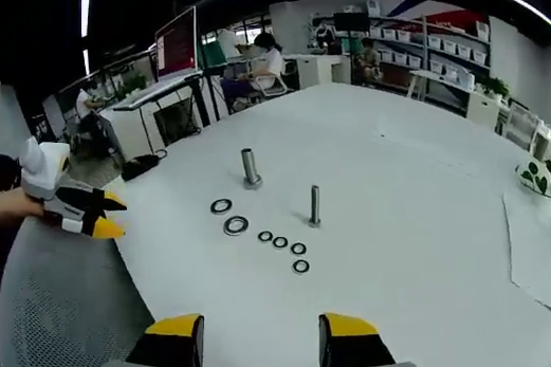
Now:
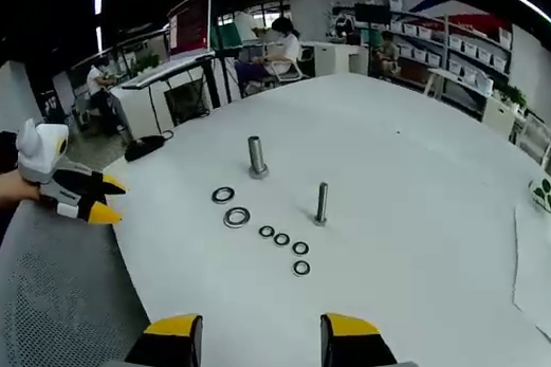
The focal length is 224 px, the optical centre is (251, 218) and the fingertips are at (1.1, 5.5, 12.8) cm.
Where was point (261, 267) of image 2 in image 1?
[260, 270]
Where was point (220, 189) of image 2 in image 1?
[218, 201]
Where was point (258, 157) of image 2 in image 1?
[252, 168]
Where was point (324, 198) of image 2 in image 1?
[316, 200]
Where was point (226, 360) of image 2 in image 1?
[228, 361]
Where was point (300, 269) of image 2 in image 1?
[299, 267]
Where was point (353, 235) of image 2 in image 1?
[347, 233]
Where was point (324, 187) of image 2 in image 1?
[315, 190]
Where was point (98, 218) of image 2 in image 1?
[102, 232]
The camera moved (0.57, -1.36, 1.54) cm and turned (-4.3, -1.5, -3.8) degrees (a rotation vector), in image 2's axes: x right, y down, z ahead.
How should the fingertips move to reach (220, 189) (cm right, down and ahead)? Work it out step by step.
In image 1: (218, 201)
Lens distortion: small
With the camera's turn undone = (218, 201) rotated by (4.3, 1.5, 3.8) degrees = (225, 182)
Shift in y = 182 − 189 = -7 px, too small to triangulate
Depth ≈ 34.4 cm
Right of the camera = (x − centre x) × depth / focal length = (220 − 251) × 34.4 / 224 = -4.8 cm
Down from the camera = (y − centre y) × depth / focal length = (189 − 218) × 34.4 / 224 = -4.5 cm
From the fingertips = (right, down, depth) − fingertips = (-4.8, -4.5, 34.4) − (1.1, 5.5, 12.8) = (-5.9, -10.0, 21.6) cm
Would closing now pinch that exact spot? no
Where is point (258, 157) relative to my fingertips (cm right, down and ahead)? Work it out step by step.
In image 1: (252, 168)
Lens distortion: small
With the camera's turn undone = (252, 168) rotated by (4.3, 1.5, 3.8) degrees = (262, 150)
Shift in y = 150 − 157 = -7 px, too small to triangulate
Depth ≈ 32.7 cm
Right of the camera ≈ 1.0 cm
Down from the camera ≈ -9.2 cm
From the fingertips = (right, down, depth) − fingertips = (1.0, -9.2, 32.7) − (1.1, 5.5, 12.8) = (-0.1, -14.7, 19.9) cm
Would closing now pinch that exact spot? no
